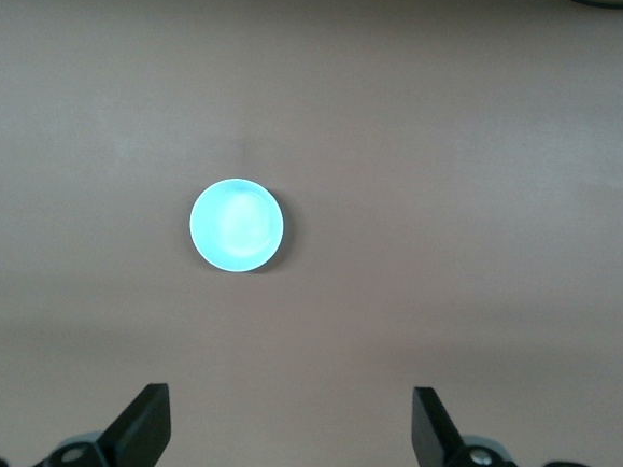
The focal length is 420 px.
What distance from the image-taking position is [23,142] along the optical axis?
0.582 metres

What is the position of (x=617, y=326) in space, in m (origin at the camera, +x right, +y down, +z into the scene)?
(0.438, 0.134, 0.577)

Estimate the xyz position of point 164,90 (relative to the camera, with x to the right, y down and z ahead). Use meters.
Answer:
(-0.200, -0.193, 0.572)

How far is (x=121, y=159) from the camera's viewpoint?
0.580 metres

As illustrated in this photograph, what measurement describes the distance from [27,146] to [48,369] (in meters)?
0.318

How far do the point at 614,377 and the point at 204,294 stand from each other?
1.978 feet

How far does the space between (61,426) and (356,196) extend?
54.6 centimetres

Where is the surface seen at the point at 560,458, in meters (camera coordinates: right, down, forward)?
(0.367, 0.333, 0.591)

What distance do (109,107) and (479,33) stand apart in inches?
20.07

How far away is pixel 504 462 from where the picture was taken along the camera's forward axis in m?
0.100

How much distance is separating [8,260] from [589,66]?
84.8 cm

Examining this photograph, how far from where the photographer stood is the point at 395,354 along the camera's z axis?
1.929 ft

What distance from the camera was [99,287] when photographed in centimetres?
59.3

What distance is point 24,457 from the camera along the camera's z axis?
613 millimetres

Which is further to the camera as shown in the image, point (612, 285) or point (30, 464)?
point (30, 464)

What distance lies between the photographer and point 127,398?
0.603m

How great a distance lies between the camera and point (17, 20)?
0.571 metres

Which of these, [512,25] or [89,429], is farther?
[89,429]

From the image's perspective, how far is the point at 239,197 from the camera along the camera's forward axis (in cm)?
56.9

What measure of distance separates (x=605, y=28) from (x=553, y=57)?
0.077 meters

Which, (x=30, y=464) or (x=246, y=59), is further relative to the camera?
(x=30, y=464)
